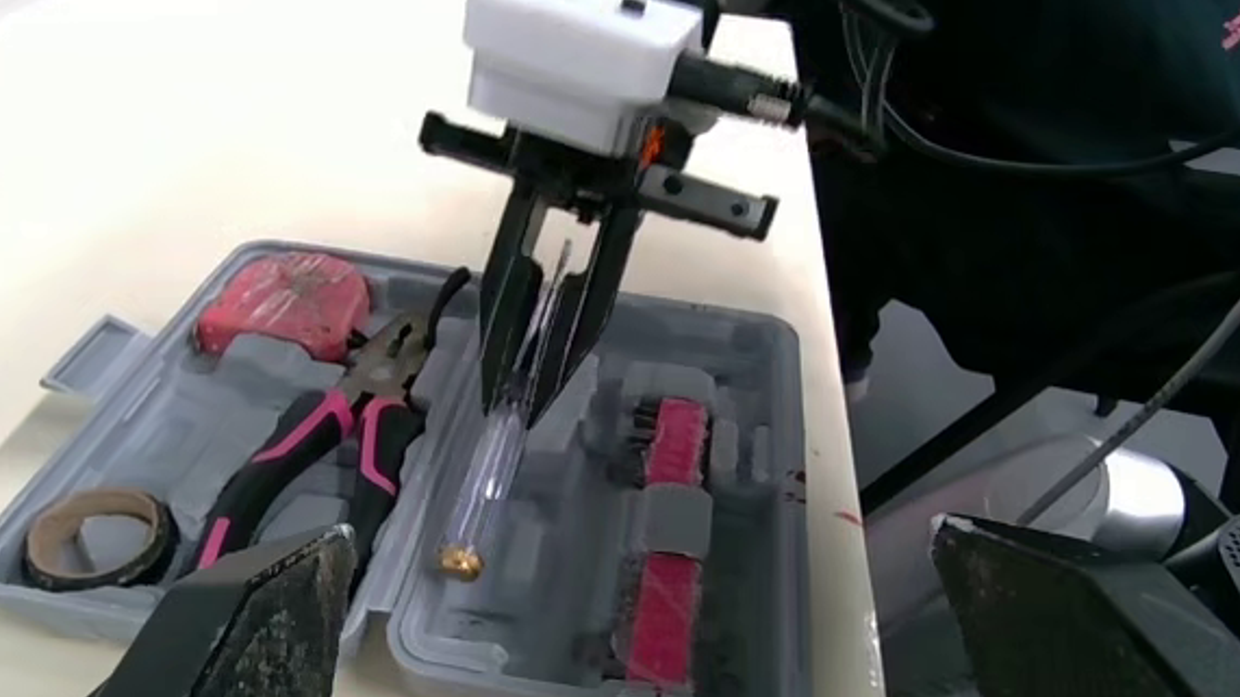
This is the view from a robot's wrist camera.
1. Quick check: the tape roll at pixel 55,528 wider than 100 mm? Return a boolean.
false
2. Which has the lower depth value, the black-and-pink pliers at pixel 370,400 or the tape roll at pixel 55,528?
the tape roll
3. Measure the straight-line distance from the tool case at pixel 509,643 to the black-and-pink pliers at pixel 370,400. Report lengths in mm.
approx. 111 mm
